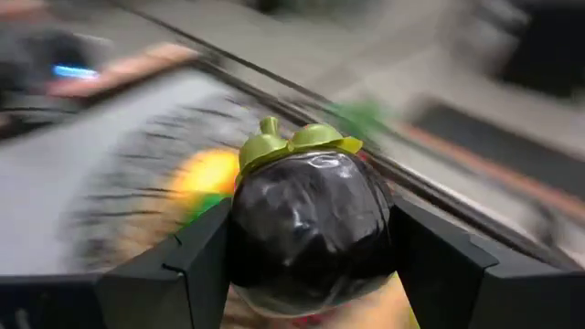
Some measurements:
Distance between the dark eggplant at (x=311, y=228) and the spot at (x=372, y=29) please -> 317.1 cm
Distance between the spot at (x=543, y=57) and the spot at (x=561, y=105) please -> 35.4 cm
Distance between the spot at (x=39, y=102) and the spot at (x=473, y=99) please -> 229.6 cm
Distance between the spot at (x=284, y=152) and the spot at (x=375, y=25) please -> 324.9 cm
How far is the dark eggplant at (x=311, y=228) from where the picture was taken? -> 8.3 cm
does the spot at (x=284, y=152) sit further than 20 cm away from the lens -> No
